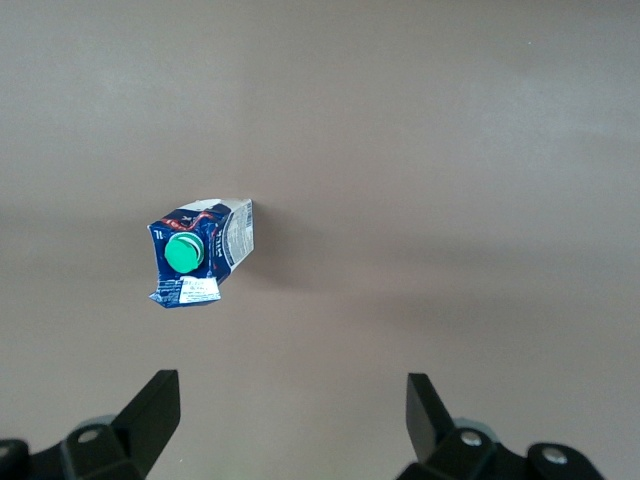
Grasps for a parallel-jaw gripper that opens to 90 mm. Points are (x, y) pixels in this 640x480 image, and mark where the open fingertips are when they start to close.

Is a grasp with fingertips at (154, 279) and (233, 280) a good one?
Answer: Yes

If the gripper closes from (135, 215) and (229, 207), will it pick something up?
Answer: No

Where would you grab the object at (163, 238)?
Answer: [[145, 245], [238, 268]]

